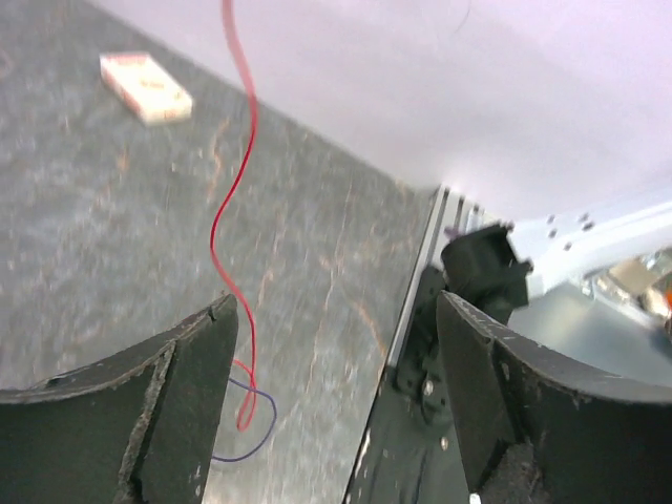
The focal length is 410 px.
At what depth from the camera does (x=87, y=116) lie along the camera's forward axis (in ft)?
1.614

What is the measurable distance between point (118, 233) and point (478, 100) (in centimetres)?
51.2

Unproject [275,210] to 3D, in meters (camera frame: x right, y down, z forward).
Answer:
(-0.084, -0.053, 0.518)

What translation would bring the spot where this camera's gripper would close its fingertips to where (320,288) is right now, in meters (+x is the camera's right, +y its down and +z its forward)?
(-0.022, 0.020, 0.318)

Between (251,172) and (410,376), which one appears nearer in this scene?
(410,376)

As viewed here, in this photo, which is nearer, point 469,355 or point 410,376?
point 469,355

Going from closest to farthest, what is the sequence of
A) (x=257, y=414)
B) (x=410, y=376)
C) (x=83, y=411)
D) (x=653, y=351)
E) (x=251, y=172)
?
1. (x=83, y=411)
2. (x=257, y=414)
3. (x=410, y=376)
4. (x=251, y=172)
5. (x=653, y=351)

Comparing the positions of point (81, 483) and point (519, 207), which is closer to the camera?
point (81, 483)

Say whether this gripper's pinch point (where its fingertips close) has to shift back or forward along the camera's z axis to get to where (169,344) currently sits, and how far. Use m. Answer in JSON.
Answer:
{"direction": "back", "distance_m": 0.052}

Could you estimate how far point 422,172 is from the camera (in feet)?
2.319

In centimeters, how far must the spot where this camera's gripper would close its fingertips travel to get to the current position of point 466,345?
5.1

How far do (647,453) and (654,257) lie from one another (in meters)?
0.776

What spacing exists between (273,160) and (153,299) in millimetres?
278

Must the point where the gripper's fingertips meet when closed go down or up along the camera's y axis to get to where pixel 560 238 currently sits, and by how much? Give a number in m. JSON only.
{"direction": "up", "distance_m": 0.032}

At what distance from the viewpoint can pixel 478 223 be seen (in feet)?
2.259

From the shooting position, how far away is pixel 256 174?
547 millimetres

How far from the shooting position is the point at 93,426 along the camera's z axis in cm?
6.3

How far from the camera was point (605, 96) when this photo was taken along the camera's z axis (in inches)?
21.81

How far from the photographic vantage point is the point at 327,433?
365 mm

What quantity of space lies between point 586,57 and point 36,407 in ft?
2.165

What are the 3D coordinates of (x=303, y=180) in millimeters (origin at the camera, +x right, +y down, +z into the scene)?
(-54, -102, 578)

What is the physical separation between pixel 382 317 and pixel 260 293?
0.143 metres

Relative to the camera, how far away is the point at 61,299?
34.5 cm

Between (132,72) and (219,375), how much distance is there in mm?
545

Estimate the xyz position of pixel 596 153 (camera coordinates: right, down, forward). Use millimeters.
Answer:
(376, -147, 603)

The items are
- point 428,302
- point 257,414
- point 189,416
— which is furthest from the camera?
point 428,302

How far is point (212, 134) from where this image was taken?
0.562m
